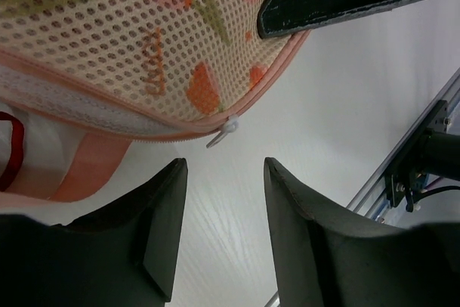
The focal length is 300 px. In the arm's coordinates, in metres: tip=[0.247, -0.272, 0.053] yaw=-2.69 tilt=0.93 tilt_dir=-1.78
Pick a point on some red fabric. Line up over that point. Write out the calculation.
Red fabric: at (16, 150)
Where the gripper would land: (179, 160)
Offset right in the picture ≈ -0.082 m
Offset up in the picture ≈ 0.019 m
Picture right, in the arm's axes = (cos(yaw), sin(yaw)) = (cos(-2.69), sin(-2.69)) = (-0.900, -0.436)
Picture up, in the arm's axes = (-sin(yaw), cos(yaw)) = (0.436, -0.900)
Move = offset right × picture right + offset up × picture up = -0.082 × (-0.900, -0.436) + 0.019 × (0.436, -0.900) = (0.082, 0.019) m
New position = tip + move = (0.247, -0.272) + (0.082, 0.019) = (0.329, -0.253) m
Length of the move = √(0.082² + 0.019²) = 0.084 m
Lined up before the move (within 0.02 m)? 0.084 ≥ 0.02, so no
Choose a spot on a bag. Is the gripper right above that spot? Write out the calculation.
Bag: at (128, 41)
Where the gripper would land: (179, 160)
Offset right in the picture ≈ -0.052 m
Offset up in the picture ≈ 0.060 m
Picture right, in the arm's axes = (cos(yaw), sin(yaw)) = (cos(-2.69), sin(-2.69)) = (-0.900, -0.436)
Picture up, in the arm's axes = (-sin(yaw), cos(yaw)) = (0.436, -0.900)
Move = offset right × picture right + offset up × picture up = -0.052 × (-0.900, -0.436) + 0.060 × (0.436, -0.900) = (0.073, -0.031) m
New position = tip + move = (0.247, -0.272) + (0.073, -0.031) = (0.320, -0.303) m
Length of the move = √(0.073² + (-0.031)²) = 0.079 m
Lined up (within 0.02 m)? 0.079 ≥ 0.02, so no
